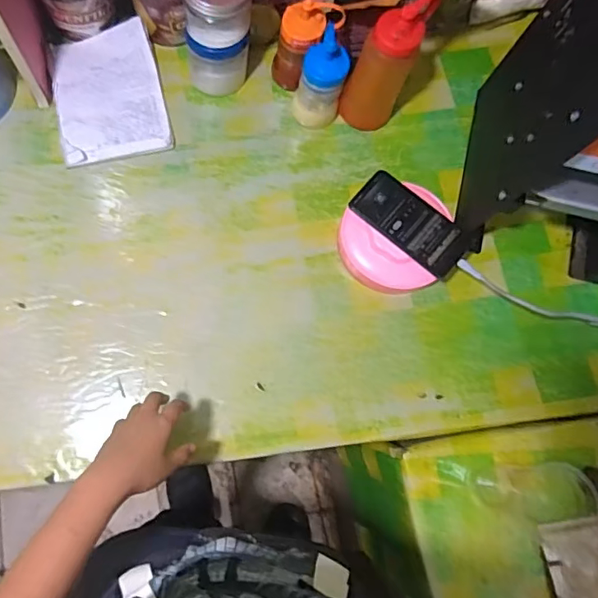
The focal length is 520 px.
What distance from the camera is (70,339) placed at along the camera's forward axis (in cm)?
66.1

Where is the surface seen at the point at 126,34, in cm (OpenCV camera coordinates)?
(-27.2, -41.7, 76.7)

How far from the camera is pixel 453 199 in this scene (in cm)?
78.8

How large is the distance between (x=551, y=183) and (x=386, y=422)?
34.2 cm

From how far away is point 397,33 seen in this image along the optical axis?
0.642 metres

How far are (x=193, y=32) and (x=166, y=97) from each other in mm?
119

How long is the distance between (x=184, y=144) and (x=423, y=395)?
0.490 m

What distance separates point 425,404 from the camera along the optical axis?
2.340 ft

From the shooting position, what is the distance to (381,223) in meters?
0.700

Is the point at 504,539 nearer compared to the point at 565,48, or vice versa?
the point at 565,48

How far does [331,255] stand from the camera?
75.2cm

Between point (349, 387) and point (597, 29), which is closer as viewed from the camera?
point (597, 29)

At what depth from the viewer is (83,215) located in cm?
70.9

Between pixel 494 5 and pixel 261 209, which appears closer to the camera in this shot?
pixel 261 209

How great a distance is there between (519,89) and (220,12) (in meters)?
0.386

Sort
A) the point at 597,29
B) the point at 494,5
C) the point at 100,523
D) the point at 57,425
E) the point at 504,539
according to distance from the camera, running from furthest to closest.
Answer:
the point at 494,5, the point at 504,539, the point at 57,425, the point at 597,29, the point at 100,523

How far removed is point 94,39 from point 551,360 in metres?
0.807

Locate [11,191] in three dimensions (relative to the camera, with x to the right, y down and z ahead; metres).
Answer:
(-0.421, -0.158, 0.696)

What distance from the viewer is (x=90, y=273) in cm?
68.3

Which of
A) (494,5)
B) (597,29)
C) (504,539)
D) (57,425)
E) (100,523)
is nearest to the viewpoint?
(100,523)

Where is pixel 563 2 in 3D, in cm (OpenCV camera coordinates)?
(28.9, -33.4, 62.9)

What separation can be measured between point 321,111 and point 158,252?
31.5 cm

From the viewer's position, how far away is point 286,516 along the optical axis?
1362mm
